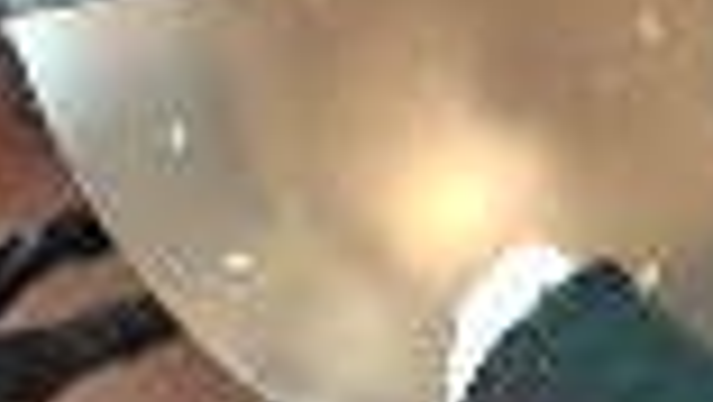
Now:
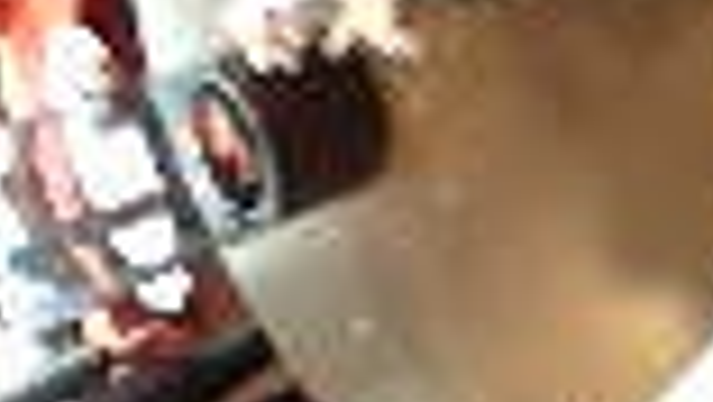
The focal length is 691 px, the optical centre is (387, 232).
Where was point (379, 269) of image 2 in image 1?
[220, 58]
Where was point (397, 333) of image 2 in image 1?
[221, 139]
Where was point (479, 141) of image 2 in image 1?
out of view
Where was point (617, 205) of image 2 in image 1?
[504, 11]
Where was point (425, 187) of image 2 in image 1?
out of view
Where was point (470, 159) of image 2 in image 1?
out of view
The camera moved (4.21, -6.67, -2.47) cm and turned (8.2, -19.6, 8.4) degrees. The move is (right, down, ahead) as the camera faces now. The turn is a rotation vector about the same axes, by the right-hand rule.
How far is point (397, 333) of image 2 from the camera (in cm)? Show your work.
Match in image 1: (221, 139)
Lens distortion: small
Corrected for the turn = (221, 139) rotated by (-8.2, 19.6, -8.4) degrees = (456, 247)
Shift in y = 247 - 333 = -86 px
Pixels from centre = 247 - 232 = 15 px
Depth = (focal length * move down - pixels from centre * move ahead) / shift = (691 * (-6.67) - 15 * (-2.47)) / (-86) = (-4608.97 - (-37.05)) / (-86) = -4571.92 / (-86) = 53.2 cm
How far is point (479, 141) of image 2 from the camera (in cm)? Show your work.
Match in image 1: out of view, so can't triangulate
Estimated depth: about 39.1 cm
